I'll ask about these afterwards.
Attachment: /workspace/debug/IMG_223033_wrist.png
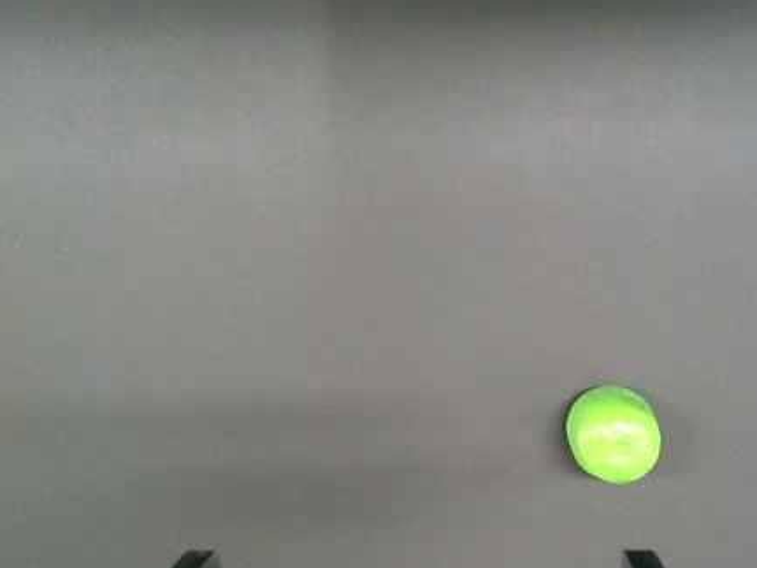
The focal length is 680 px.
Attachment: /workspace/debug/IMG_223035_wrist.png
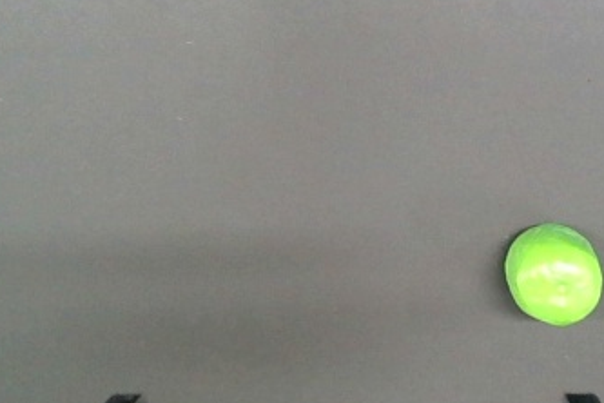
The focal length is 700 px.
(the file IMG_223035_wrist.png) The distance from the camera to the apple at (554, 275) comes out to 53.2cm.
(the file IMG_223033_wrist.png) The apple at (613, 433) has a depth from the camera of 53.2cm.
